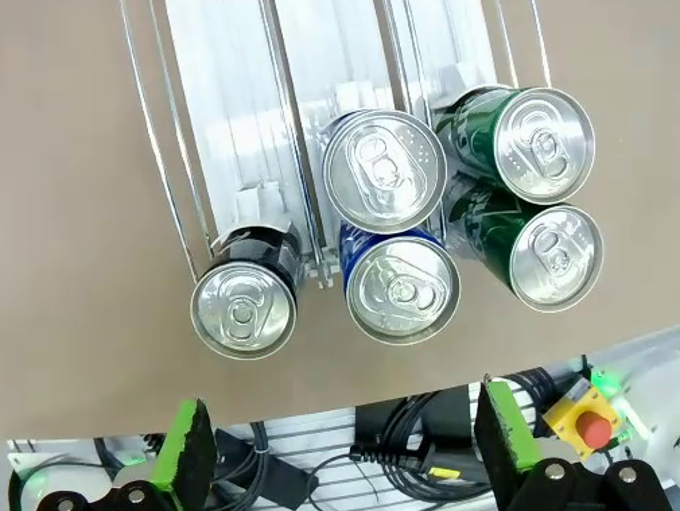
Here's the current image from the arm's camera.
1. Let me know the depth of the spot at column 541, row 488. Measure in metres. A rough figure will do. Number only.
0.09
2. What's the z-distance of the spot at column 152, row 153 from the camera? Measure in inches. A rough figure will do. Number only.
13
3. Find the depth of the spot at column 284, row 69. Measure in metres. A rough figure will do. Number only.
0.31
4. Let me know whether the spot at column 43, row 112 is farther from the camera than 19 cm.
Yes
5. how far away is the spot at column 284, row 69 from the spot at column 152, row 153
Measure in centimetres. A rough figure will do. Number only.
11
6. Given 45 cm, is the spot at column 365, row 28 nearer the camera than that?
Yes
